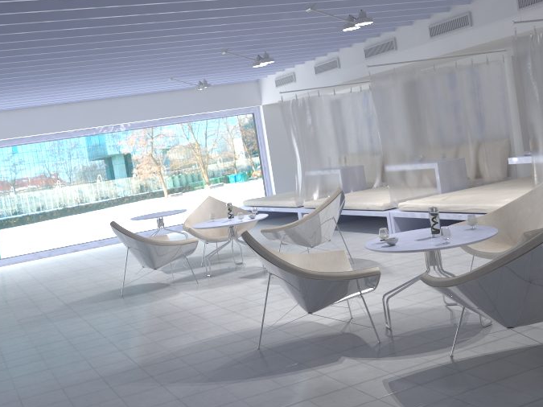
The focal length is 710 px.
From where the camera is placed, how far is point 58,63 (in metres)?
7.39

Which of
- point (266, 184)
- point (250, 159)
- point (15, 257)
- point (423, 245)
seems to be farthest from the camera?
point (250, 159)

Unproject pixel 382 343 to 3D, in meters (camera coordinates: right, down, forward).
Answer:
(0.66, 0.83, 4.30)

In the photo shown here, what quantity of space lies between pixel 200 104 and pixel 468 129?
533 cm

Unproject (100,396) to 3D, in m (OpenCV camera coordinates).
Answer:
(-0.98, 1.10, 4.06)

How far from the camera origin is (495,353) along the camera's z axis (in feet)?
12.6

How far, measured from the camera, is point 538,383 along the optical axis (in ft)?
11.0

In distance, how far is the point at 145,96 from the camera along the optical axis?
39.7 feet

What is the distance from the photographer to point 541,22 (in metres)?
7.13

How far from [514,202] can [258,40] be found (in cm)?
400

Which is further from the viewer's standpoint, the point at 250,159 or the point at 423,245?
the point at 250,159

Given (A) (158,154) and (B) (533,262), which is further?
(A) (158,154)

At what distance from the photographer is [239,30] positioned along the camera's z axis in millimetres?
7497

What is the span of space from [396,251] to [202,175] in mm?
10410

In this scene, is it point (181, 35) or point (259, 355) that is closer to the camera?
point (259, 355)

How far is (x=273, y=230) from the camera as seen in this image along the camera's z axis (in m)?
6.94

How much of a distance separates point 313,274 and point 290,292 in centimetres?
33

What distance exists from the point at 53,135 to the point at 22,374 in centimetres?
744

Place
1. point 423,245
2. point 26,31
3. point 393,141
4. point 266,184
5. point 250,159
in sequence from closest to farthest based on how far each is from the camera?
point 423,245 → point 26,31 → point 393,141 → point 266,184 → point 250,159

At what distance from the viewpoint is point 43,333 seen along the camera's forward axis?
592 centimetres

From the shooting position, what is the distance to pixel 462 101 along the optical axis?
8691 mm

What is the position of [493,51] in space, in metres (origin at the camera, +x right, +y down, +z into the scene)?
(2.79, -1.93, 9.12)

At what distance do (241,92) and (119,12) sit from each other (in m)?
7.37
